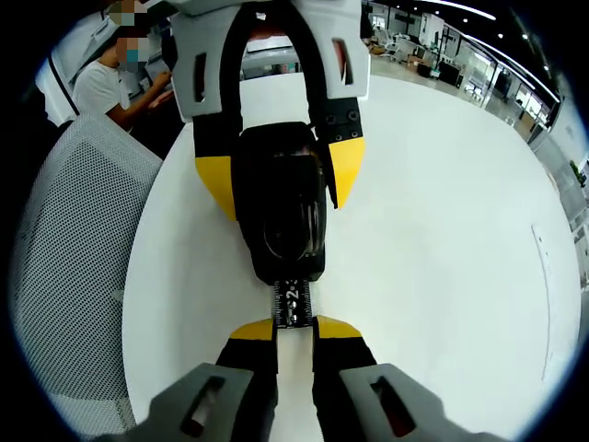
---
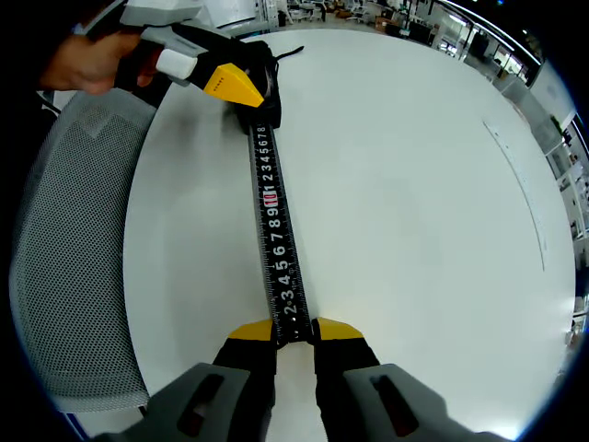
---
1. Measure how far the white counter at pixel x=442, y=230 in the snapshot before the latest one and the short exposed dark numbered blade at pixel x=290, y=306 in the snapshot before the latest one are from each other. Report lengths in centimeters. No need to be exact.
15 centimeters
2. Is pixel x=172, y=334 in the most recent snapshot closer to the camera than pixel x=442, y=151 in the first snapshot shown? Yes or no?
yes
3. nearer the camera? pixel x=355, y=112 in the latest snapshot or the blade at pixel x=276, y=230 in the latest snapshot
the blade at pixel x=276, y=230 in the latest snapshot
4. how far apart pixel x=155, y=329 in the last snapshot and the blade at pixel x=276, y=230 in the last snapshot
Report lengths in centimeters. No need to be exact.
15 centimeters
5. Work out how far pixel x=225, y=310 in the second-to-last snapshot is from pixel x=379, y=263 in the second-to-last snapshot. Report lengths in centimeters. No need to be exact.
12 centimeters
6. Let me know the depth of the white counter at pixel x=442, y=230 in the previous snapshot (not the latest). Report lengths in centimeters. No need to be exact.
15 centimeters
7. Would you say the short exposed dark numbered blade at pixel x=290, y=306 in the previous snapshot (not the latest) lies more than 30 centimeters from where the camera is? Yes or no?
no
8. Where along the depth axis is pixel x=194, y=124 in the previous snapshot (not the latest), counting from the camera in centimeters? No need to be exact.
8 centimeters
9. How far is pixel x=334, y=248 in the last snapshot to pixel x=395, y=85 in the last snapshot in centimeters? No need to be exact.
28 centimeters
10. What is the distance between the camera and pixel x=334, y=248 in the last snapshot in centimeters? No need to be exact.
14 centimeters
